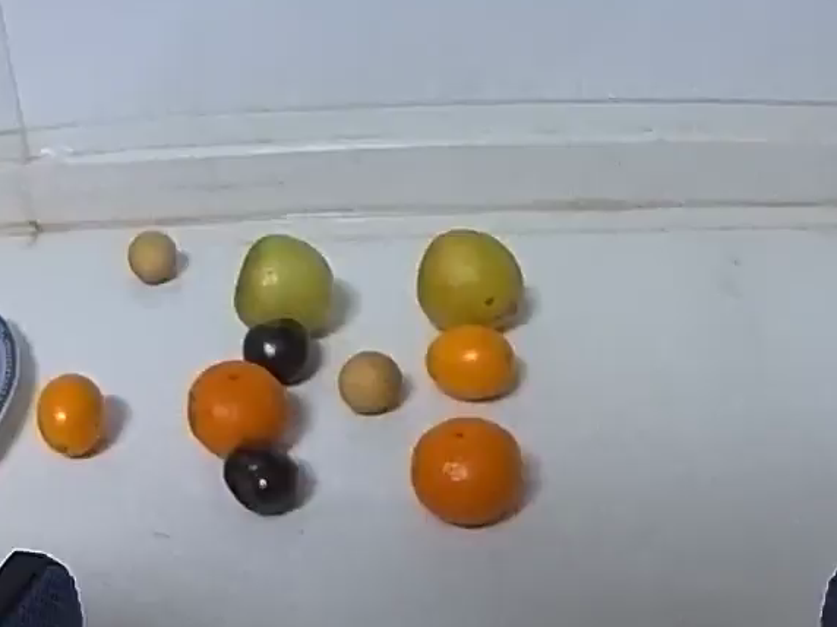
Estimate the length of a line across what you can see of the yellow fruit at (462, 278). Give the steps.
Actual span ≈ 4.7 cm
Edges: (417, 280), (521, 277)
Apparent span = sqrt((521 - 417)^2 + (280 - 277)^2) = 104 px
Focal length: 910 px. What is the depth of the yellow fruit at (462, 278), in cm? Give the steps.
Distance from the camera = focal length * actual span / apparent span = 910 * 4.7 / 104 = 41.1 cm
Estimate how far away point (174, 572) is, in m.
0.301
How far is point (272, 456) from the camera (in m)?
0.323
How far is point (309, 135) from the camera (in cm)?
52.0
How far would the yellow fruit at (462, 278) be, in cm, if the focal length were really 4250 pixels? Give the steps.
Distance from the camera = focal length * actual span / apparent span = 4250 * 4.7 / 104 = 192.1 cm
